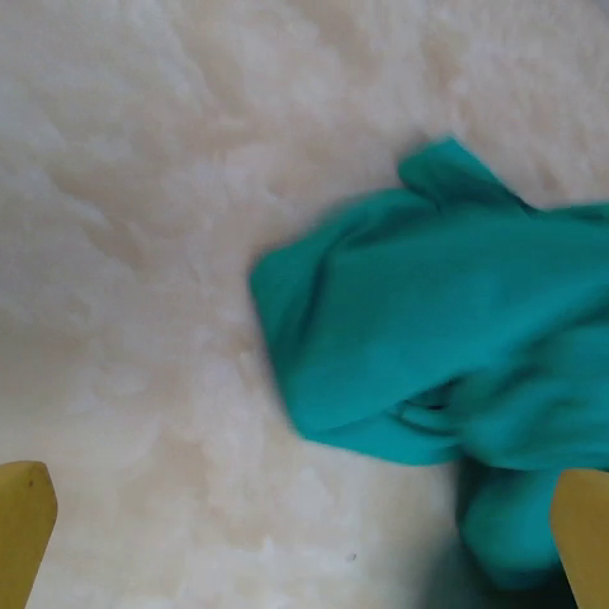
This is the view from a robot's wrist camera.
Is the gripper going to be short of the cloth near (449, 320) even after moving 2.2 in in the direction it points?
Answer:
Yes
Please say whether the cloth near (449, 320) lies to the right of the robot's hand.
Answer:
Yes
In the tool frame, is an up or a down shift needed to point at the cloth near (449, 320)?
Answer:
Down
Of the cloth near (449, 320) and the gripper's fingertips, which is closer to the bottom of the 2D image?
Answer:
The gripper's fingertips
